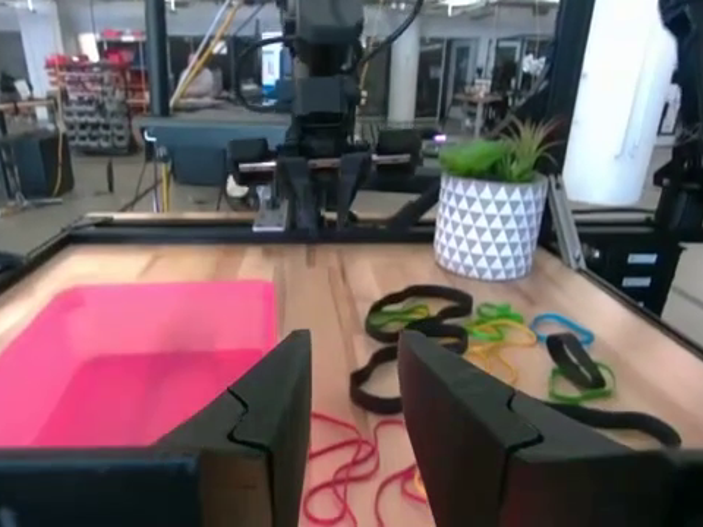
The in-plane displacement between the gripper axis and the pink bin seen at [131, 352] amounts to fifteen centimetres to the left and twelve centimetres down.
The pink bin lies at roughly thirty-five centimetres from the camera.
